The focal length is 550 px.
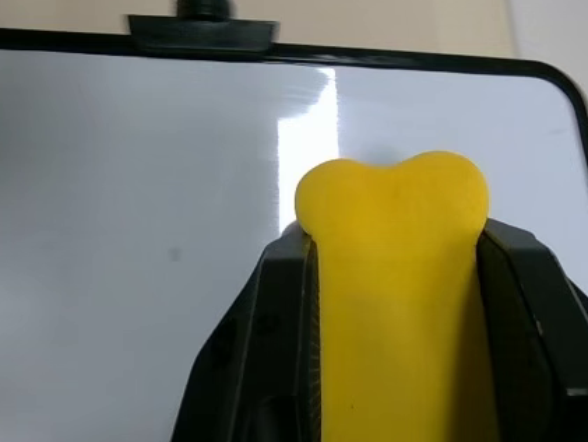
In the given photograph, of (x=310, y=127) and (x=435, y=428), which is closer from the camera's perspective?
(x=435, y=428)

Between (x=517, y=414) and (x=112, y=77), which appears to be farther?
(x=112, y=77)

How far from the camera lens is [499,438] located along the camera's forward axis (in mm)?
80

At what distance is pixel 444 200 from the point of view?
0.09m

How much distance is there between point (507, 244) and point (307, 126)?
0.175 ft

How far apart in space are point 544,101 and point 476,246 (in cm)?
5.7

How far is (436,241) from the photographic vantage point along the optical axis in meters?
0.09

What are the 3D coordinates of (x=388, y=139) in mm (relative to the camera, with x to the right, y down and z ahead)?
(21, -18, 122)

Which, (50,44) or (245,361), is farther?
(50,44)

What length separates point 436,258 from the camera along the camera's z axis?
8.9cm

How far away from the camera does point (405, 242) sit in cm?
9.0

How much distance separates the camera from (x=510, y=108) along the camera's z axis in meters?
0.13

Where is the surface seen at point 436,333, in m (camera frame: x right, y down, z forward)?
(0.022, 0.017, 0.085)

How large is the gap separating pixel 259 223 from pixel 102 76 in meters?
0.04

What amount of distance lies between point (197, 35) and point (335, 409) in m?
0.08

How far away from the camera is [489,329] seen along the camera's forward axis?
0.275ft

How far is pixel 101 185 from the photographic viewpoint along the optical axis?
0.367 feet

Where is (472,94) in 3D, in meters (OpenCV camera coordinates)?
(0.042, -0.030, 0.126)

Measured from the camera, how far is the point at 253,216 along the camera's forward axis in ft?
0.38

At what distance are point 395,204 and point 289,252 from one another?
20 millimetres

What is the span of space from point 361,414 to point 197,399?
0.095ft
